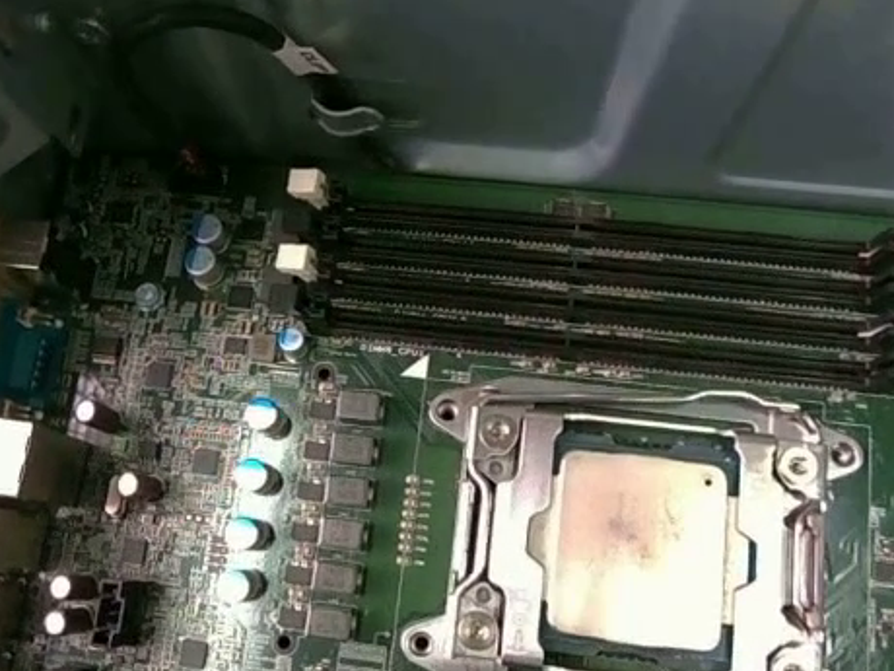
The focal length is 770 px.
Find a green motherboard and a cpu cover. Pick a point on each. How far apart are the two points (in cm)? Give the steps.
Green motherboard: pixel (197, 506), depth ≈ 19.2 cm
Cpu cover: pixel (515, 506), depth ≈ 17.9 cm
Offset in the image plane ≈ 7.7 cm
Depth offset = 19.2 - 17.9 = 1.3 cm
Distance = √(offset in the image plane² + depth offset²) = √(7.7² + 1.3²) = 7.8 cm
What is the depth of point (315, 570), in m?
0.18
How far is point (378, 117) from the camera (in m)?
0.19
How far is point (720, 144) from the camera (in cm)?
17.7
